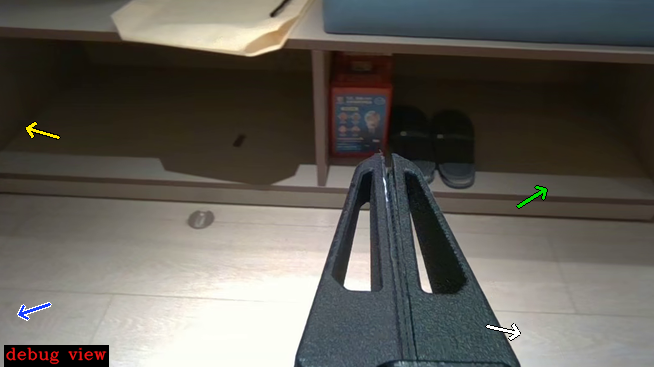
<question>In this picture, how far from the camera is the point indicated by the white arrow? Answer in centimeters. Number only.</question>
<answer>76</answer>
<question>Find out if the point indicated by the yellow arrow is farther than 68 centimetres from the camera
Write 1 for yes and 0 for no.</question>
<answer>1</answer>
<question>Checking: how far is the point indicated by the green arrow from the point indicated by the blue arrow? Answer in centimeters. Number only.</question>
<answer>113</answer>
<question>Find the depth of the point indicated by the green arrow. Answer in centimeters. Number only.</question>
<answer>93</answer>
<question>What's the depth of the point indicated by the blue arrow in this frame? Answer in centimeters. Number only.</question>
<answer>82</answer>
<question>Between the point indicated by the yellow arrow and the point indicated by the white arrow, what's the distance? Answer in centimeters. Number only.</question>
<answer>126</answer>
